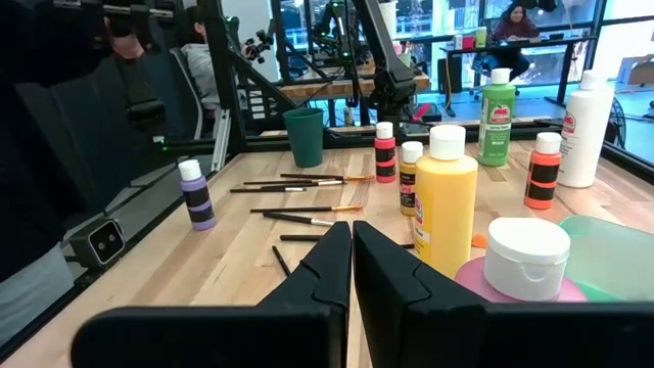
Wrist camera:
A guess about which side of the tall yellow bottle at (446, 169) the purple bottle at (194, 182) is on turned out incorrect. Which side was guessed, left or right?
right

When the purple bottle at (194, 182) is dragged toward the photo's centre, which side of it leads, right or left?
right

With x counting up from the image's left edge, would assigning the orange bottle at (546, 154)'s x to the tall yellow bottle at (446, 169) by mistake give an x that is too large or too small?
too large

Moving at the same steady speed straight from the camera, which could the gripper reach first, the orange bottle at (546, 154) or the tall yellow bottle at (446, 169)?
the tall yellow bottle

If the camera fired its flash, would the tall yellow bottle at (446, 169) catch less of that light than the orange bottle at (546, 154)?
no

